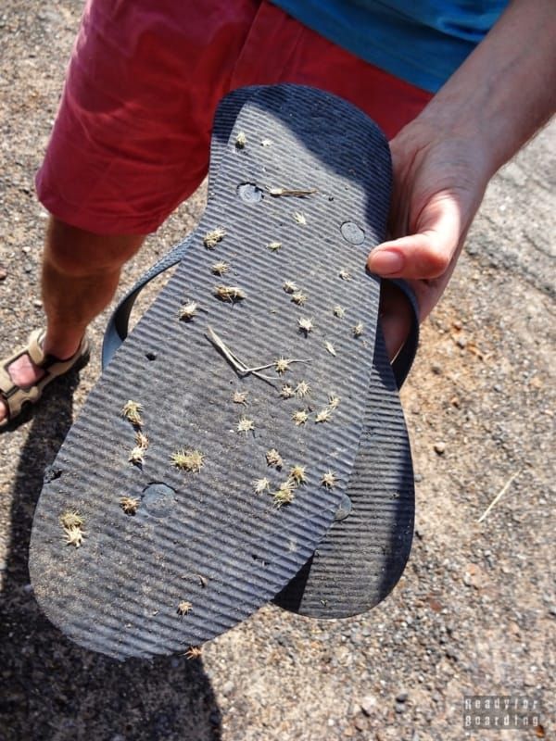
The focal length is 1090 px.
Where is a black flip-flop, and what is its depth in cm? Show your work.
Location: (192, 382)
Edges: (113, 655), (349, 108)
Apparent span = √((349 − 113)² + (655 − 108)²) = 596 px
Real span ≈ 27.1 cm
Depth = focal length × real span / apparent span = 1090 × 27.1 / 596 = 49.6 cm
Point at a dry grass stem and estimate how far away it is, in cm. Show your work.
Location: (236, 360)
Edges: (207, 335), (273, 379)
Apparent span = √((273 − 207)² + (379 − 335)²) = 79 px
Real span ≈ 3.7 cm
Depth = focal length × real span / apparent span = 1090 × 3.7 / 79 = 51.1 cm
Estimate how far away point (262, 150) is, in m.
0.559
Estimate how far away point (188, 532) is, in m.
0.476
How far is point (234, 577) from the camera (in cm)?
47.7
